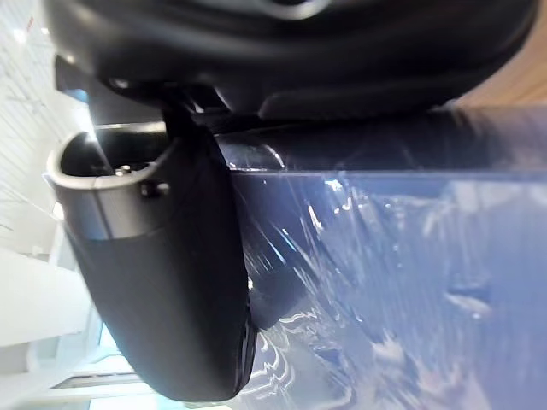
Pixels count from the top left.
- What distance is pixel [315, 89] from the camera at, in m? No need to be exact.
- About 0.05 m
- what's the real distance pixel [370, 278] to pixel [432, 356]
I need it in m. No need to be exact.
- About 0.03 m
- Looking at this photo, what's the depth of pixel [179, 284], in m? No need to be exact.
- About 0.06 m
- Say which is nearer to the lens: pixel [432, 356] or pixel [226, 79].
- Pixel [226, 79]
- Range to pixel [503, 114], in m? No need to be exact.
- About 0.06 m
